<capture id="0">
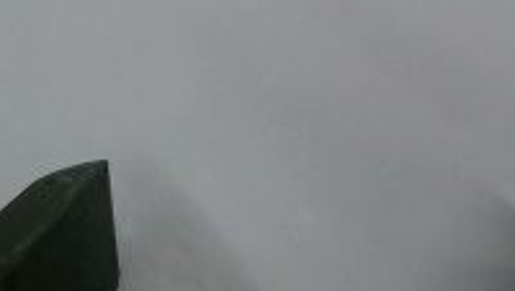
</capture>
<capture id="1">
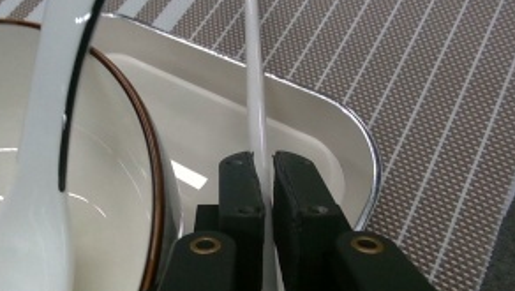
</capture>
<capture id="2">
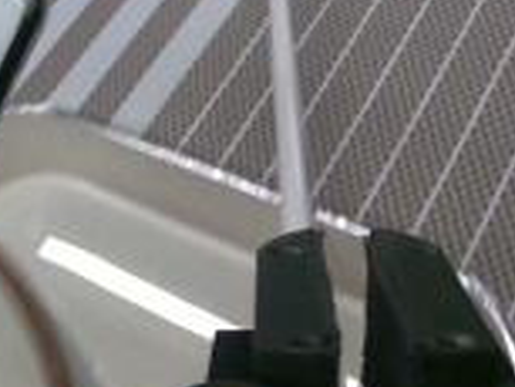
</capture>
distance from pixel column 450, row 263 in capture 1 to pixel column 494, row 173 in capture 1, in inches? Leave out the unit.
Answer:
1.5
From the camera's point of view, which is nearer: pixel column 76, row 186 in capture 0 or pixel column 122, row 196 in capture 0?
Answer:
pixel column 76, row 186 in capture 0
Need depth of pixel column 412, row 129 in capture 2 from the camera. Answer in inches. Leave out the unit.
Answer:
6.9
